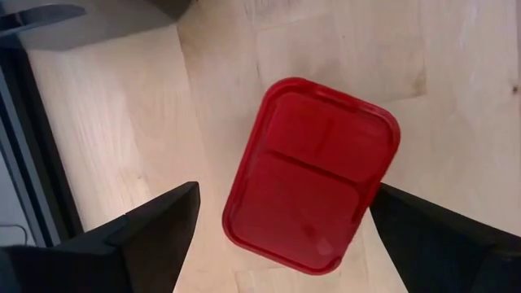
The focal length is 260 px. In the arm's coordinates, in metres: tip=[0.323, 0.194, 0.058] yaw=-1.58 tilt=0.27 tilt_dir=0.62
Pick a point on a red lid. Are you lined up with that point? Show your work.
Red lid: at (313, 176)
Going straight down, the gripper lands at: (286, 195)
Gap right in the picture ≈ 0.011 m
Gap up in the picture ≈ 0.011 m
Picture right, in the arm's axes = (cos(yaw), sin(yaw)) = (cos(-1.58), sin(-1.58)) = (-0.009, -1.000)
Picture up, in the arm's axes = (-sin(yaw), cos(yaw)) = (1.000, -0.009)
Move = gap right × picture right + gap up × picture up = 0.011 × (-0.009, -1.000) + 0.011 × (1.000, -0.009) = (0.011, -0.011) m
Target = tip + move = (0.323, 0.194) + (0.011, -0.011) = (0.334, 0.183) m
Distance to move = √(0.011² + (-0.011)²) = 0.016 m
Lined up (within 0.02 m)? 0.016 < 0.02, so yes
